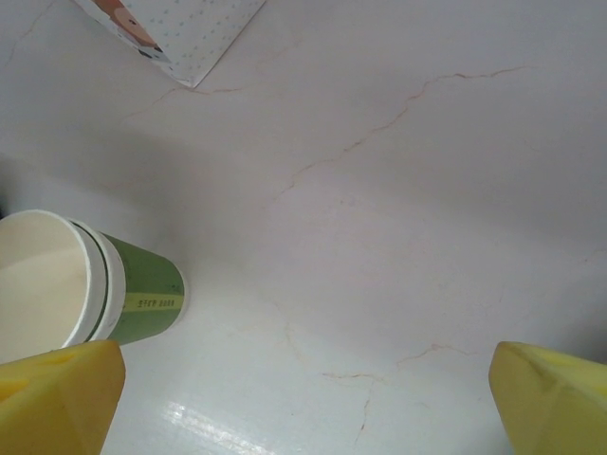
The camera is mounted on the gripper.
The spot at pixel (x=248, y=263) has a depth from the camera of 304 mm.
From the look of it, the spot at pixel (x=228, y=223) is 315 mm from the camera.
The distance from the camera to the spot at pixel (x=212, y=190) minus the distance to the spot at pixel (x=505, y=375) comes out to 237 mm.
The depth of the spot at pixel (x=98, y=26) is 396 mm.
Measured from the camera, the spot at pixel (x=395, y=417) is 257 mm away.
Along the camera's viewing axis, the spot at pixel (x=218, y=284) is 306 mm out.
